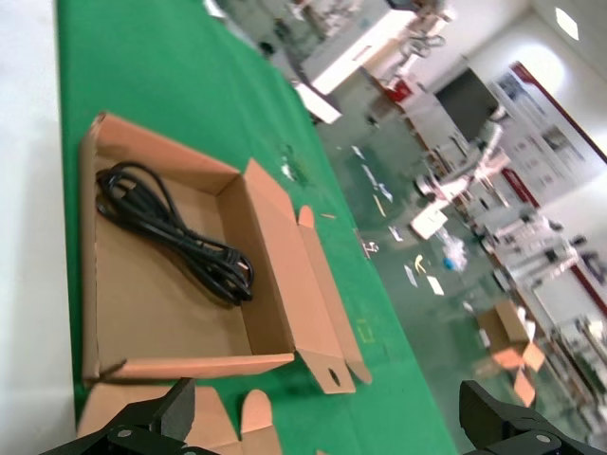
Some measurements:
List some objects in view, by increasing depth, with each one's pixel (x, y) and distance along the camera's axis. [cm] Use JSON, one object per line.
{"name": "open cardboard box", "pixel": [212, 429], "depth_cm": 31.0}
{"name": "open cardboard box", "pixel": [145, 318], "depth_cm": 32.4}
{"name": "coiled black cable", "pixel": [123, 199], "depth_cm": 35.1}
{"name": "open cardboard box", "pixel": [510, 346], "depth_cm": 367.9}
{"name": "clear plastic bag", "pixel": [453, 247], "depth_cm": 516.4}
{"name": "black monitor", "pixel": [469, 101], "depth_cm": 656.6}

